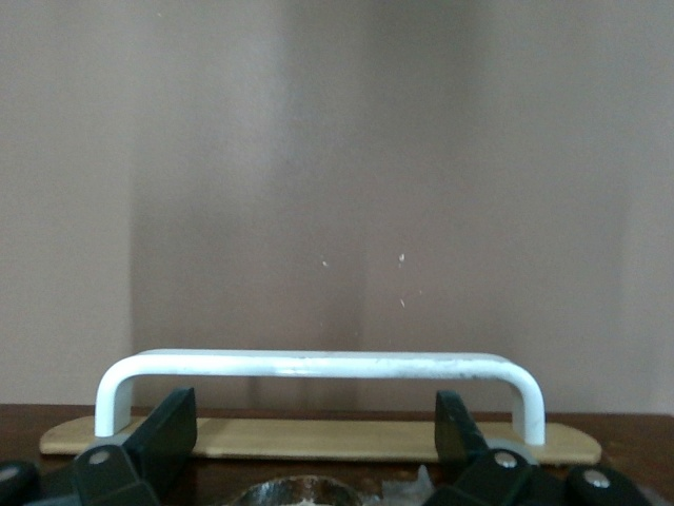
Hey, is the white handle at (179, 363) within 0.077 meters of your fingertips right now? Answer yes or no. yes
